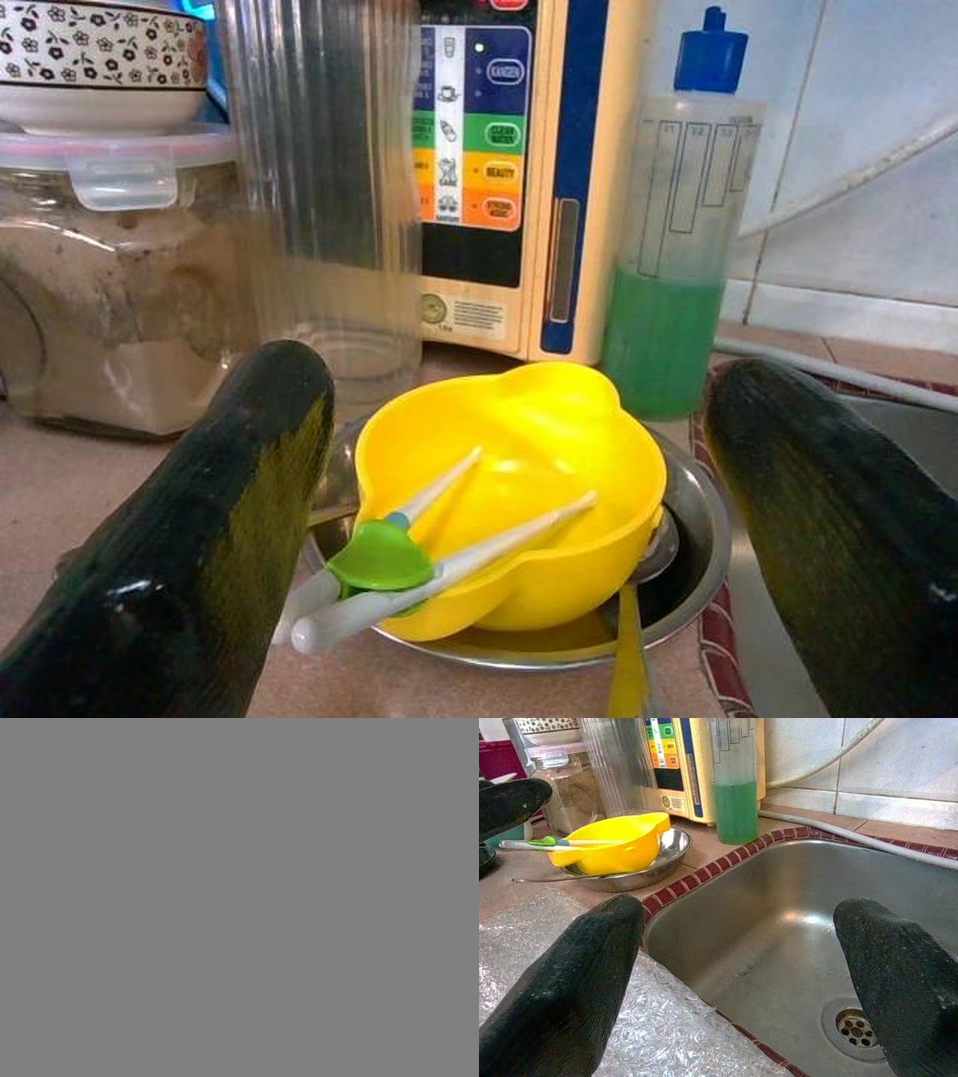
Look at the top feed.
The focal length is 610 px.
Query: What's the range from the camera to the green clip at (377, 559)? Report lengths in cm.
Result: 15.2 centimeters.
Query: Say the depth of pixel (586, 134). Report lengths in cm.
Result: 30.0 centimeters.
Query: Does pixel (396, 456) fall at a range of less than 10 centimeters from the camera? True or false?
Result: False.
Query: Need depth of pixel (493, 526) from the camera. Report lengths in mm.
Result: 247 millimeters.
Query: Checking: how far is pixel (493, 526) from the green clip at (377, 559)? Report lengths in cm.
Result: 10.1 centimeters.
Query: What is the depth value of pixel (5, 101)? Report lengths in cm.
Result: 23.6 centimeters.
